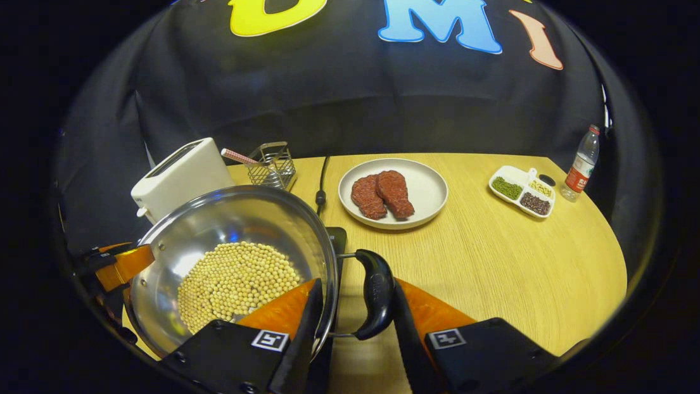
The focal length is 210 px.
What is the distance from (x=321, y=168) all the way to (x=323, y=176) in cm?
5.1

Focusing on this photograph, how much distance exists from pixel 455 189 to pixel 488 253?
181 millimetres

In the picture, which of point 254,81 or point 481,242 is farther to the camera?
point 254,81

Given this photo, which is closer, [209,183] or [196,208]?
[196,208]

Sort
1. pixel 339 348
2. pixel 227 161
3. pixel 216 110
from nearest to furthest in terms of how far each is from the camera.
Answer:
1. pixel 339 348
2. pixel 216 110
3. pixel 227 161

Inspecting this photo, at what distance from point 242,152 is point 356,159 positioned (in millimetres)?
377

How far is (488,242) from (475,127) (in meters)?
0.403

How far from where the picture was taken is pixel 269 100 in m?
0.497

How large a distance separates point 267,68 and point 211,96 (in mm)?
202

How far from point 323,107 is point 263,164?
0.267 metres

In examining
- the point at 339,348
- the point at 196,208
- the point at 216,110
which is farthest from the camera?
the point at 216,110

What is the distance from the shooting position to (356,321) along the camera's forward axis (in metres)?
0.208

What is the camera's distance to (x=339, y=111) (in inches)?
20.21

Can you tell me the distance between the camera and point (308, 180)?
18.37 inches

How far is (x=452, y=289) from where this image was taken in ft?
0.721

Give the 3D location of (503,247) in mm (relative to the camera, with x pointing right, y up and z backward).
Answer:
(249, -93, -252)

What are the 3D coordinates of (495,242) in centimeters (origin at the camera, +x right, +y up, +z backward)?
(23.7, -8.6, -26.5)

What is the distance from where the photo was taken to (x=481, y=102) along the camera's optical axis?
0.427m

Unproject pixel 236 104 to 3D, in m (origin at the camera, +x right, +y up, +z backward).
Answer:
(-0.343, 0.316, -0.484)

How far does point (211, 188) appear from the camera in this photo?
0.380 metres

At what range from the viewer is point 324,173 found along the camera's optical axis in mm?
487

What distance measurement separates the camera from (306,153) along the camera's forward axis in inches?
24.18

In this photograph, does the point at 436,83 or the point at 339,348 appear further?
the point at 436,83
